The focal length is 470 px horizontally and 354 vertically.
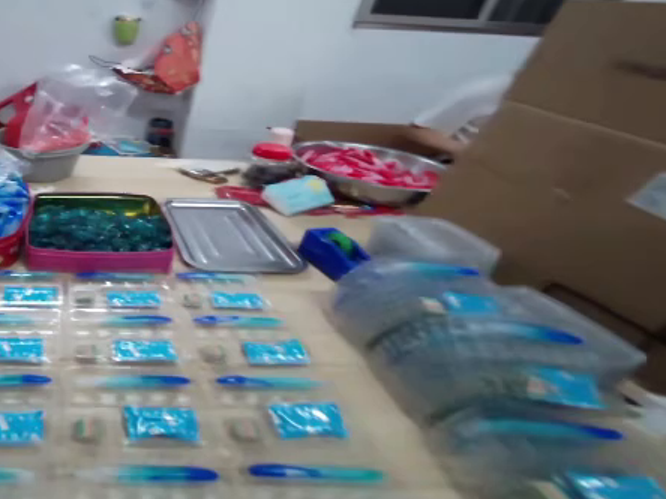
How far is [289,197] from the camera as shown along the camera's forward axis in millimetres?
1110

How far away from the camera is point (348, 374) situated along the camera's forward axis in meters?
0.701

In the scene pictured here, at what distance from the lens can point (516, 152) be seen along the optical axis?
0.972m

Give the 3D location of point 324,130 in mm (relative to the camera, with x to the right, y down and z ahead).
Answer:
(-6, -628, 2068)

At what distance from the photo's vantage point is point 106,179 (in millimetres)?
1004

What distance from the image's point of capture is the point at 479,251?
939 mm

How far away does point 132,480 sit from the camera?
0.453 meters

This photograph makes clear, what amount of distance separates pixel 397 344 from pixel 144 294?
1.022 feet

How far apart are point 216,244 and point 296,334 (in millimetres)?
268

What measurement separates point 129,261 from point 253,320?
8.08 inches

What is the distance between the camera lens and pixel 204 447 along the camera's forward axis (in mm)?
518

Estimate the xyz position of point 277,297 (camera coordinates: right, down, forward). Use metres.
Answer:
(-0.079, 0.098, 0.796)

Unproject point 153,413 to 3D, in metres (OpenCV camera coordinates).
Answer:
(-0.175, 0.231, 0.516)

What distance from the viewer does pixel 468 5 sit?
2521mm

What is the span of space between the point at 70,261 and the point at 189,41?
56.87 inches

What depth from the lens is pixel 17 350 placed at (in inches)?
19.80
